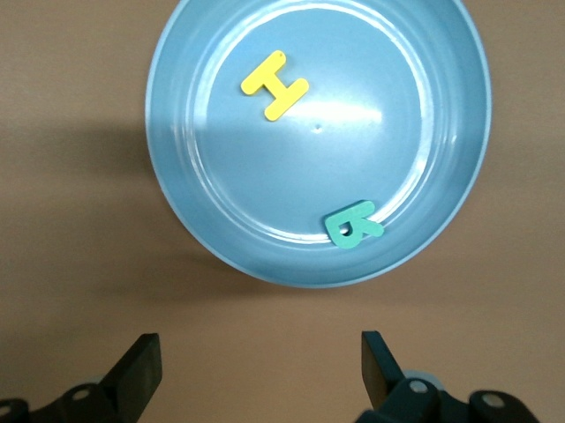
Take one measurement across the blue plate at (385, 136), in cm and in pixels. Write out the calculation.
Real span ~ 19.4 cm
Edge pixels: (148, 143), (486, 143)
Span in pixels = 486 - 148 = 338 px
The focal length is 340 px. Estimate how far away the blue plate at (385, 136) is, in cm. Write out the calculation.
Depth = focal length * real span / span in pixels = 340 * 19.4 / 338 = 19.5 cm
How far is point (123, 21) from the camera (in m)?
0.195
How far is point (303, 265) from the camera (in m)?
0.222
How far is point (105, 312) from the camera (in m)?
0.236
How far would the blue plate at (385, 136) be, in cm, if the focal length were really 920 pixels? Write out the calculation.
Depth = focal length * real span / span in pixels = 920 * 19.4 / 338 = 52.8 cm
